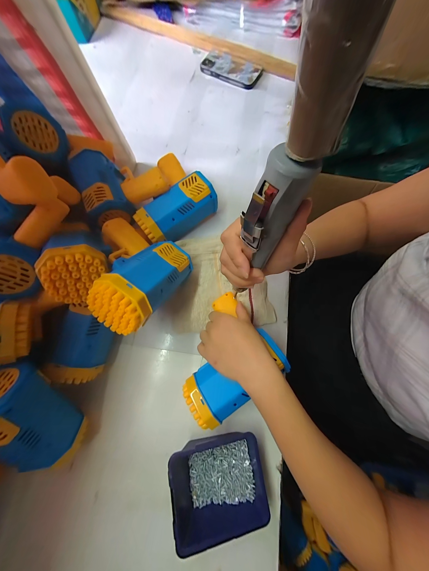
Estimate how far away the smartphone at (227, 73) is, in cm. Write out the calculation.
Edge pixels: (203, 59), (258, 81)
Real size parallel to the image plane ≈ 17.0 cm
Apparent size = √((258 − 203)² + (81 − 59)²) = 59 px
Focal length ≈ 180 px
Distance = focal length × real size / apparent size = 180 × 17.0 / 59 = 51.9 cm
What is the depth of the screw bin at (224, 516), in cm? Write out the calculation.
Edge pixels: (204, 438), (224, 543)
Real size parallel to the image plane ≈ 15.9 cm
Apparent size = √((224 − 204)² + (543 − 438)²) = 107 px
Distance = focal length × real size / apparent size = 180 × 15.9 / 107 = 26.7 cm
